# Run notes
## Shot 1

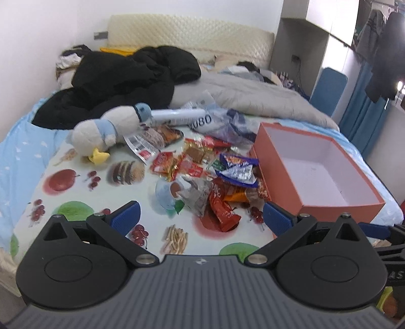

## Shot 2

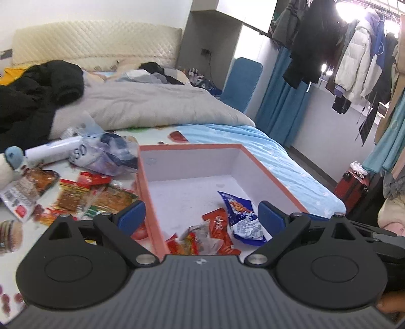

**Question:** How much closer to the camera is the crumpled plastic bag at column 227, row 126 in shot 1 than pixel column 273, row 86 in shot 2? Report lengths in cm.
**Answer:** 162.9 cm

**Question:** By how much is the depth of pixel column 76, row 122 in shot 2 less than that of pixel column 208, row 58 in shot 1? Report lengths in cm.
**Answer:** 126.9 cm

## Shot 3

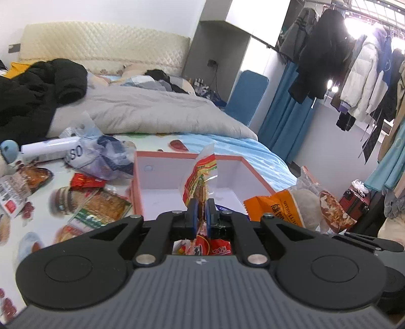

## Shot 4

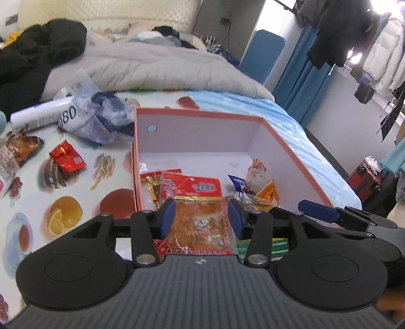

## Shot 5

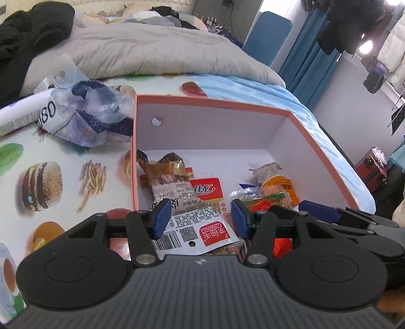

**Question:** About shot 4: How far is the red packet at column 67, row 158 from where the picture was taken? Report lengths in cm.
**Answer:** 32.0 cm

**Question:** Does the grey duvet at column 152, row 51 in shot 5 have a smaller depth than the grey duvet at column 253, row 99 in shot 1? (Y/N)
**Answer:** Y

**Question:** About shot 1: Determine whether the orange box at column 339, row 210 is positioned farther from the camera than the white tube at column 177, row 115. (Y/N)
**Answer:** N

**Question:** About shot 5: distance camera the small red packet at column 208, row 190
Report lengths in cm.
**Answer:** 28.0 cm

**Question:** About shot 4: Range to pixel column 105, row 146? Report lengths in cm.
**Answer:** 39.7 cm

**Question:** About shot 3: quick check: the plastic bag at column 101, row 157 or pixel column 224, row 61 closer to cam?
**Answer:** The plastic bag at column 101, row 157

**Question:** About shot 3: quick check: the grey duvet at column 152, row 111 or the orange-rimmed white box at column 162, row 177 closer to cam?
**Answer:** The orange-rimmed white box

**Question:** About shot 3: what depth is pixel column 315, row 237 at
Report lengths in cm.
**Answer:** 6.7 cm

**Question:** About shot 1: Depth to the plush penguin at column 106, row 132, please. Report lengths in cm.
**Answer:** 45.1 cm

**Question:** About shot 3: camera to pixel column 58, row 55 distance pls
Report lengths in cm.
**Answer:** 116.7 cm

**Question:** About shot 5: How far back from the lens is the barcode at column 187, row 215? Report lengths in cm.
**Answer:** 22.0 cm

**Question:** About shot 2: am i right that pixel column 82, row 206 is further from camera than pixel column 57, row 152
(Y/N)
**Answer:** N

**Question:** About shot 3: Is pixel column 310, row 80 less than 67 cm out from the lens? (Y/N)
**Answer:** N

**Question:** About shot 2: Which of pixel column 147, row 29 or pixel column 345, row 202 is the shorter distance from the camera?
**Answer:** Pixel column 345, row 202

